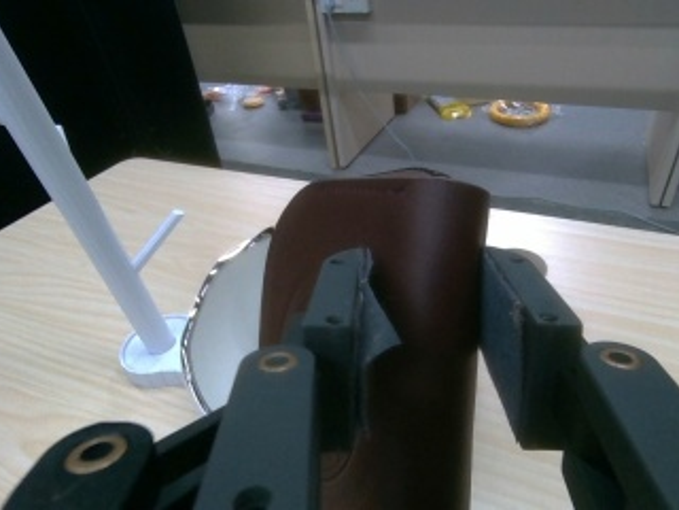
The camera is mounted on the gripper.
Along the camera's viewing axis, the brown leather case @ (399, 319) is 9.2 centimetres out.
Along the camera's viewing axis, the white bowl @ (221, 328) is 26.6 centimetres out.
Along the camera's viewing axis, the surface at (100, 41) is 96.6 centimetres out.
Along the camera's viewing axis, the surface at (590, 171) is 167.7 centimetres out.
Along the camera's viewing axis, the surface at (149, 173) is 62.5 centimetres out.
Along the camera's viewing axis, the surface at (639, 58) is 123.7 centimetres out.
